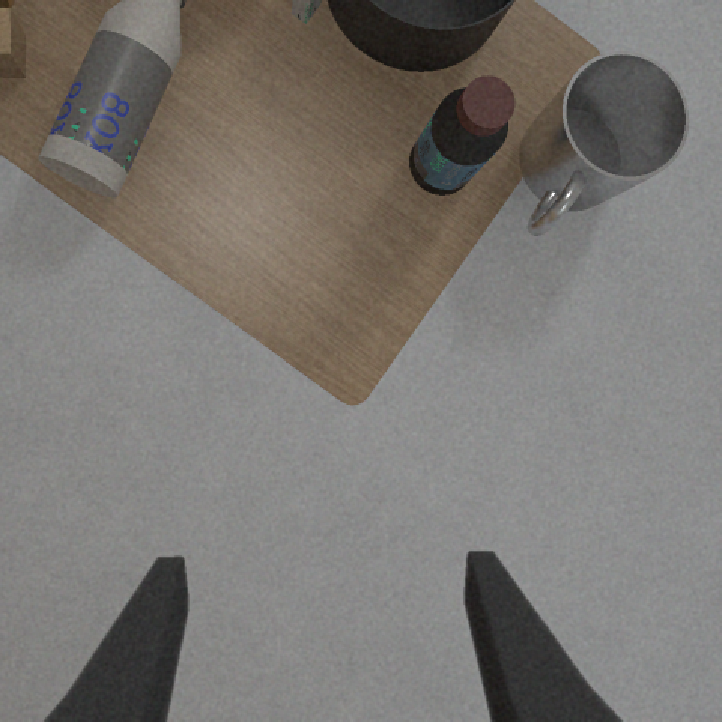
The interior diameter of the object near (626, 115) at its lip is 0.075 m.
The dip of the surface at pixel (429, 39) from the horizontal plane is 89°.
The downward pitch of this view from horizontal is 81°.
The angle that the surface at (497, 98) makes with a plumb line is 90°.
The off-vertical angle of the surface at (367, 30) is 1°.
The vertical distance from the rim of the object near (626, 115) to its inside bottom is 0.080 m.
